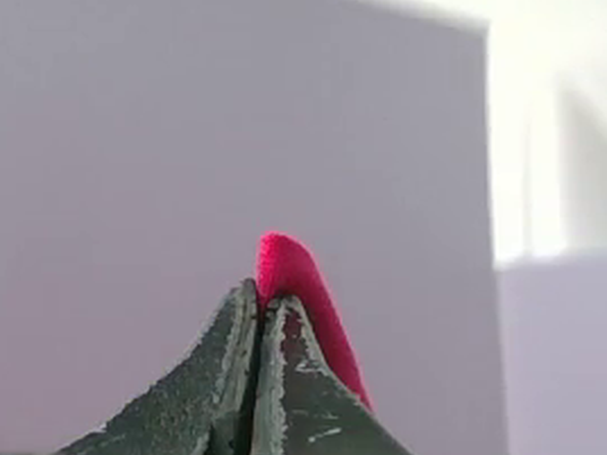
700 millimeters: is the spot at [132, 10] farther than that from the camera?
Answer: Yes
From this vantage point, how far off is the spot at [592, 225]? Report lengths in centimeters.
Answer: 115.7
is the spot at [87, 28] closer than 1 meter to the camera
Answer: Yes
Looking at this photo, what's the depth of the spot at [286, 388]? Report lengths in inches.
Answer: 4.0
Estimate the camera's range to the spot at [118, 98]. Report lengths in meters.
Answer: 0.877
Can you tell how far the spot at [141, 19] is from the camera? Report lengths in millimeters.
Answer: 904
